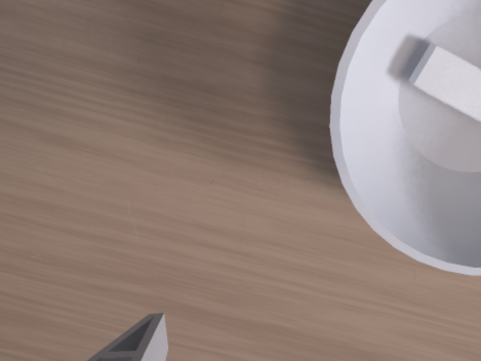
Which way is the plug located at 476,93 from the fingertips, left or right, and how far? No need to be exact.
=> Roughly 5 cm right.
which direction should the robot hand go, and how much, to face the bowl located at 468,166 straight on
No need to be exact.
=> Shift it 6 cm right and 1 cm up.
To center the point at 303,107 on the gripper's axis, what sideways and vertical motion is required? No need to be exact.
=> Translate 0 cm left and 3 cm up.
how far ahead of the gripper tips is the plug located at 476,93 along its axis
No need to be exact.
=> 8 cm from the fingertips.
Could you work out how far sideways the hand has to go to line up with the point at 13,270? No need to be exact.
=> For the point at 13,270: 12 cm left.
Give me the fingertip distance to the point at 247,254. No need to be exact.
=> Approximately 11 cm.
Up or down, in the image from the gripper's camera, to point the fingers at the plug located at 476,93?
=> Looks like up.
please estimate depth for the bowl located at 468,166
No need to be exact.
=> Approximately 20 cm.
